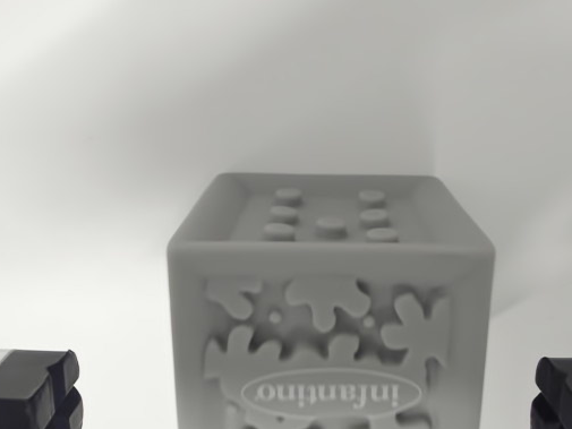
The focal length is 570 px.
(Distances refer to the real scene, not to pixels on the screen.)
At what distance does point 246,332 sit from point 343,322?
1.7 centimetres

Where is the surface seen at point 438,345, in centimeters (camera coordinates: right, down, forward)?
(2.7, 2.3, 10.0)

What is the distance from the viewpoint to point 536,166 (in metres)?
0.141

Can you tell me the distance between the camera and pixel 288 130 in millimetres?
143

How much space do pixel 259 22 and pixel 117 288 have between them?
0.079 meters

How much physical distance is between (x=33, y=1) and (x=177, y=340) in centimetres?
8.9

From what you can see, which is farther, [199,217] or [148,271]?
[148,271]

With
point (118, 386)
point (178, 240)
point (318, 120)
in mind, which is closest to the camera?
point (178, 240)

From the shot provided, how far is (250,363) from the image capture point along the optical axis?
10.3cm

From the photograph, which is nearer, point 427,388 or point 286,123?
point 427,388

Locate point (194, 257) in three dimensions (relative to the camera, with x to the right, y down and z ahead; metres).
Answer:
(-0.015, 0.007, 0.097)

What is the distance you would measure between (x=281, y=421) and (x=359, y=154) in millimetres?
68

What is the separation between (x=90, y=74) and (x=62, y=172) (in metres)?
0.026

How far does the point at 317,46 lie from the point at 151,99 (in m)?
0.042

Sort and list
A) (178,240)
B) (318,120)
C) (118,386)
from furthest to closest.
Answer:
(118,386)
(318,120)
(178,240)

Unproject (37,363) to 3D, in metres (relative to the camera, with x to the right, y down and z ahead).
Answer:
(-0.042, 0.026, 0.101)

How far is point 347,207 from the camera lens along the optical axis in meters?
0.132

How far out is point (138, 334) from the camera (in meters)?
0.162

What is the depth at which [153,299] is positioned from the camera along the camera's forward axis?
158 mm

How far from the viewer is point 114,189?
15.0 cm

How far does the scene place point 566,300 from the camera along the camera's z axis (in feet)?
0.496

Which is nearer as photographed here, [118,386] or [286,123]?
[286,123]

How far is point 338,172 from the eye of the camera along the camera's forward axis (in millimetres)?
145
